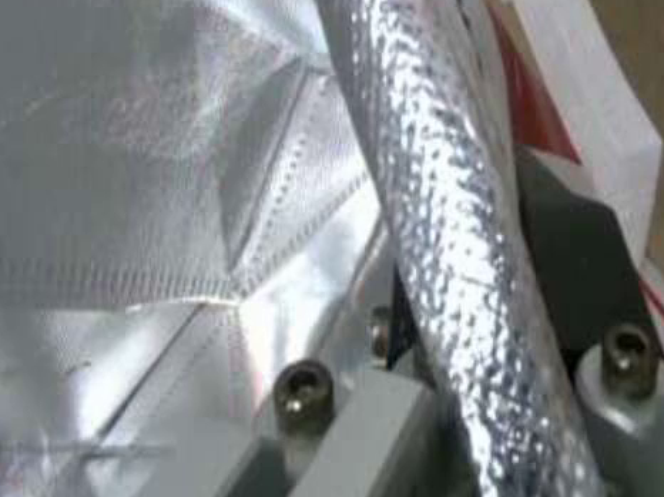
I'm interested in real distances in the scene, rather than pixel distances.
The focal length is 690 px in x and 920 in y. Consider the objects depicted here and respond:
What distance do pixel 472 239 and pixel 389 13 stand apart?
3.0 cm

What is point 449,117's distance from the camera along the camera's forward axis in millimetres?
97

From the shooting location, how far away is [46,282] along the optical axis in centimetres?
24.2

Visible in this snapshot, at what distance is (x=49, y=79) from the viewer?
0.231 metres

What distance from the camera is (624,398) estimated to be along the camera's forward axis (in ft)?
0.297

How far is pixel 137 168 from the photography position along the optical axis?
0.798ft

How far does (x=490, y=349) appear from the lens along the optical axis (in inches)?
3.48

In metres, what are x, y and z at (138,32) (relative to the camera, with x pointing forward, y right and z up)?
(0.233, -0.062, 0.053)

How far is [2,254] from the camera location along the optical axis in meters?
0.237

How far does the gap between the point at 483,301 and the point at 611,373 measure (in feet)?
0.064

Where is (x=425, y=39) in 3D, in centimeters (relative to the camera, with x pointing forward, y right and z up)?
(10.1, 1.4, 2.3)

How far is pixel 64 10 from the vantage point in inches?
8.93

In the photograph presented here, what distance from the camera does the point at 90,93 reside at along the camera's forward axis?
23.6cm

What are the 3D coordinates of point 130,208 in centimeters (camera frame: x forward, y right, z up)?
(24.5, -6.7, 1.0)

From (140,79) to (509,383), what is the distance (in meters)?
0.182
